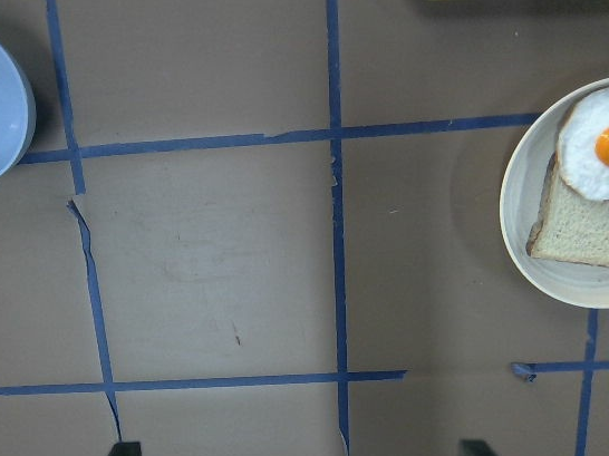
In camera coordinates, the bread has a depth of 453 mm.
Centering the claw on the bread means moving it 262 mm to the right and 58 mm up.
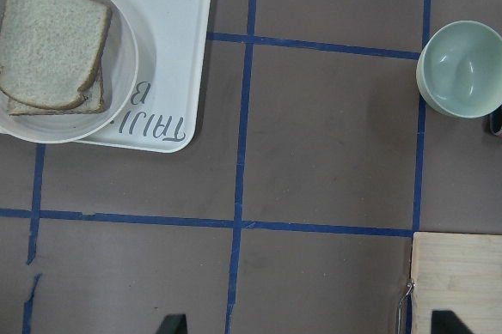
In camera coordinates, the plate at x=121, y=54 has a depth of 495 mm.
Centering the claw on the plate at x=121, y=54 means moving it 205 mm to the left and 171 mm up.
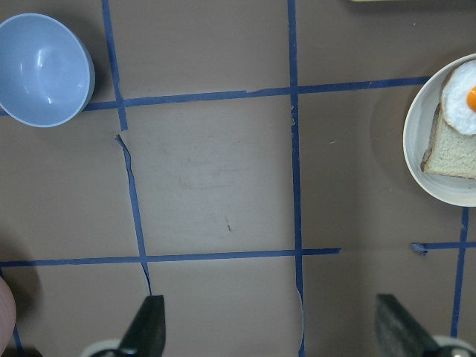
In camera coordinates, the bread has a depth of 454 mm.
Centering the claw on the bread means moving it 262 mm to the right and 57 mm up.
